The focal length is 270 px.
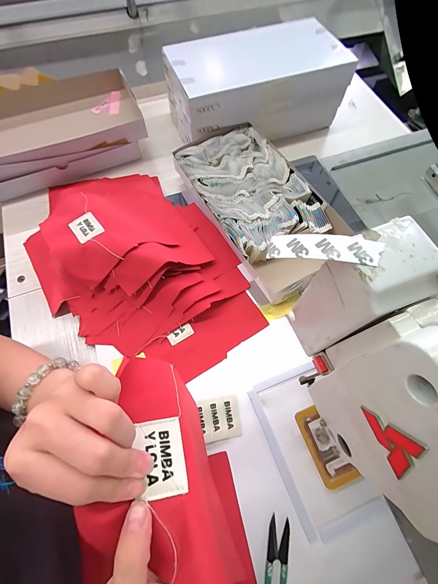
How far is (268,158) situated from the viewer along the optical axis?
466 millimetres

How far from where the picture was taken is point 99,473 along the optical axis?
0.145m

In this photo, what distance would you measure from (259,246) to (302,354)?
0.531 feet

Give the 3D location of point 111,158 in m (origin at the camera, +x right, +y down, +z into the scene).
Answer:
(-0.202, -0.251, 0.509)

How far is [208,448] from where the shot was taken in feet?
1.042

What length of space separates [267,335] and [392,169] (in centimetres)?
41.9

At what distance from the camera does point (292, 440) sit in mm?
325

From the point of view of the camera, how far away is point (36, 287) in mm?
423

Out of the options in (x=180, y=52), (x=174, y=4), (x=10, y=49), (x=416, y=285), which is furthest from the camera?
(x=174, y=4)

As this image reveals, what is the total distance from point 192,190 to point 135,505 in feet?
1.480

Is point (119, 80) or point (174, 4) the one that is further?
point (174, 4)

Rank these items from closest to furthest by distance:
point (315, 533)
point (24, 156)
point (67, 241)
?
point (315, 533) < point (67, 241) < point (24, 156)

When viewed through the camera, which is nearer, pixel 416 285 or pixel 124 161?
pixel 416 285

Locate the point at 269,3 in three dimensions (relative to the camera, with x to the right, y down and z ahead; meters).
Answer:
(0.168, -0.958, 0.896)

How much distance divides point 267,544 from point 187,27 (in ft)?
4.050

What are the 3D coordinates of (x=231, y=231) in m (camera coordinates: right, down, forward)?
(0.018, -0.091, 0.406)

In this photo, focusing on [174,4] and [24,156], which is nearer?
[24,156]

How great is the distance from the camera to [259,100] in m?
0.463

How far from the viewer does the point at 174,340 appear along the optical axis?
367 millimetres

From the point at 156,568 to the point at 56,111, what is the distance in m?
0.718

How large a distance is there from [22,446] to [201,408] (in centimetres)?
21.2

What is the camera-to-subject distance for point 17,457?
0.475ft

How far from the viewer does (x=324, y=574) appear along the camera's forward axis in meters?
0.277
